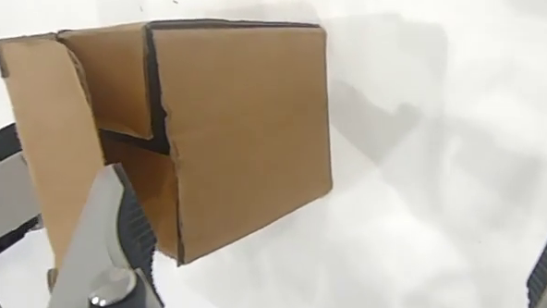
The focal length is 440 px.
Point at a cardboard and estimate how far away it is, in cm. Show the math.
Pixel: (213, 114)
Edge pixels: (158, 22), (169, 254)
Apparent span = √((169 − 158)² + (254 − 22)²) = 232 px
Physical span ≈ 7.6 cm
Depth = focal length × physical span ÷ apparent span = 440 × 7.6 ÷ 232 = 14.4 cm
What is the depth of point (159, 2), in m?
0.273
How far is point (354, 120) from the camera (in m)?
0.199
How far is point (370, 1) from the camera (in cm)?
18.1
